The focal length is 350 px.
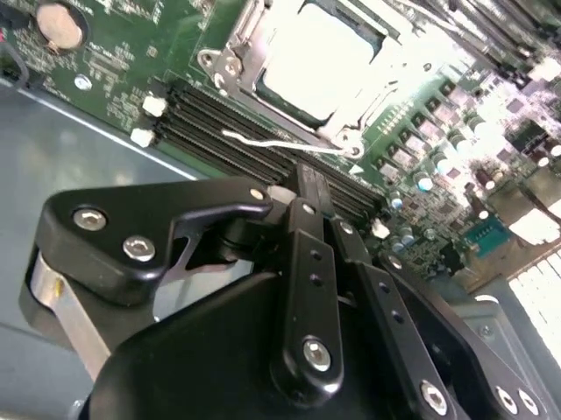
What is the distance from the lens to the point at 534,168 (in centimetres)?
20.0

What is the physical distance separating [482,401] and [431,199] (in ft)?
0.517

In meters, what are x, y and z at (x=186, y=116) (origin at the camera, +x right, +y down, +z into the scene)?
(-0.050, -0.050, 0.189)

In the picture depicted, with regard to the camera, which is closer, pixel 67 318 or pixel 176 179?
pixel 67 318

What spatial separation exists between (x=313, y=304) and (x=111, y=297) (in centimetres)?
4.1

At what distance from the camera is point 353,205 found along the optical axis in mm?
221

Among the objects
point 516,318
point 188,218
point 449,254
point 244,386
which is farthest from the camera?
point 449,254

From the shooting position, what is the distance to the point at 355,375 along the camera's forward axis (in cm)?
7.0

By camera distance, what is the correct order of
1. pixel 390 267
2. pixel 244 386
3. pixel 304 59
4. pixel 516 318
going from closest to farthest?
pixel 244 386
pixel 390 267
pixel 304 59
pixel 516 318

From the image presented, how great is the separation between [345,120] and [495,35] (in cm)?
7.7

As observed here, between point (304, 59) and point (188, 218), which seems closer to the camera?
point (188, 218)

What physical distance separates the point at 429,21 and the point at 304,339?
0.158 m

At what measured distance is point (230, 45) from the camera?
0.542 ft

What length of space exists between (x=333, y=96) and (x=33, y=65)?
0.517ft

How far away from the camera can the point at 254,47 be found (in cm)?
16.4

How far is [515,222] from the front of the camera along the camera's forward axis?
19.1 centimetres

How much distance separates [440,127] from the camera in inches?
7.39

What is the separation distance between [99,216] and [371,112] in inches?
5.81

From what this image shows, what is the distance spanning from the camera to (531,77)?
6.12 inches

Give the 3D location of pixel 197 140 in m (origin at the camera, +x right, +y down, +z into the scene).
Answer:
(-0.046, -0.039, 0.198)

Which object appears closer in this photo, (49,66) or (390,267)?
(390,267)

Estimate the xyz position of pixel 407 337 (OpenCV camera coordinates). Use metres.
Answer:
(0.029, 0.029, 0.077)

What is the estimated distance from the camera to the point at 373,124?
0.624 feet
